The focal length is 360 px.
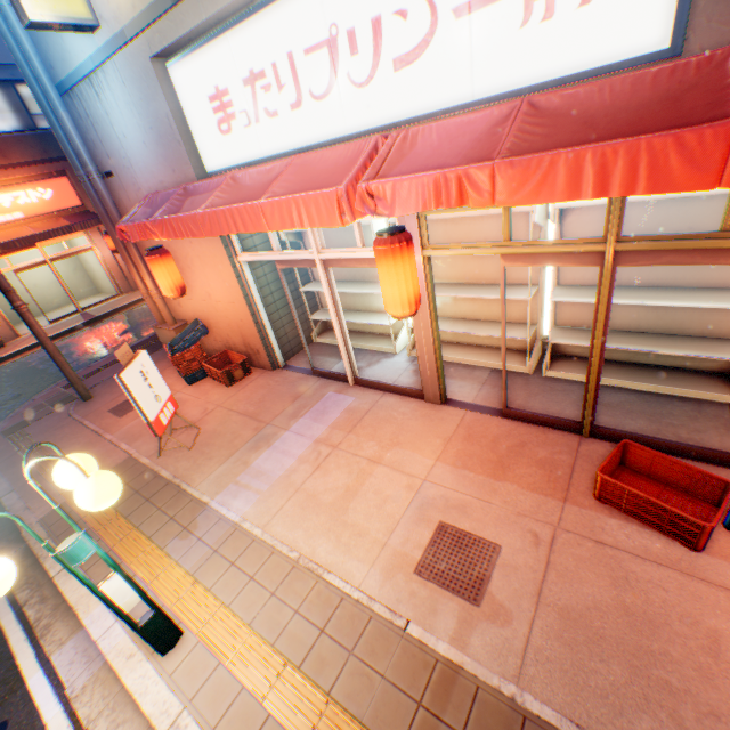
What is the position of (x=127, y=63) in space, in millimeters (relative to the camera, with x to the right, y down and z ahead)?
(-3594, -4559, 5516)

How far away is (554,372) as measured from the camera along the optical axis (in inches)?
228

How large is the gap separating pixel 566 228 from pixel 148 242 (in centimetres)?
812

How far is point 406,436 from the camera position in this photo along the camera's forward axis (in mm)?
5387

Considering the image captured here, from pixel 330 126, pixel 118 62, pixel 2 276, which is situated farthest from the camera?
pixel 2 276

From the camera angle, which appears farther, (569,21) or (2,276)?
(2,276)

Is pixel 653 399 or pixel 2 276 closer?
pixel 653 399

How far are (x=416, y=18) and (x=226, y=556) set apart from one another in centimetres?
597

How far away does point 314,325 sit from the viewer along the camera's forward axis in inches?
345

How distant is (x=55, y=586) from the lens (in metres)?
4.65

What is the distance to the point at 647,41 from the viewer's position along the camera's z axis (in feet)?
9.00

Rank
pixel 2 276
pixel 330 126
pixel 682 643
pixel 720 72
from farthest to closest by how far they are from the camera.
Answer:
pixel 2 276, pixel 330 126, pixel 682 643, pixel 720 72

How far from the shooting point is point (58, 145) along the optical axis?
1473cm

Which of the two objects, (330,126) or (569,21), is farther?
(330,126)

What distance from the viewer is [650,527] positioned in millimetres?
3570

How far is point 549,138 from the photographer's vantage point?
2.70 metres

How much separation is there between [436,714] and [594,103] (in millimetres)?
4718

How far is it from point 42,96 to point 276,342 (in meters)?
6.14

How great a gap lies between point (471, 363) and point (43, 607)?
22.6 feet

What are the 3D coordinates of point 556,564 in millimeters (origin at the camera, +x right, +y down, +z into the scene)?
(1826, 1902, 3488)

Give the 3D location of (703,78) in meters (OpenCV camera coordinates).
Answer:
(2.16, -1.83, 2.33)

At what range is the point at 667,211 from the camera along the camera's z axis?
443 centimetres

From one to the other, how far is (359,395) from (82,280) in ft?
64.0
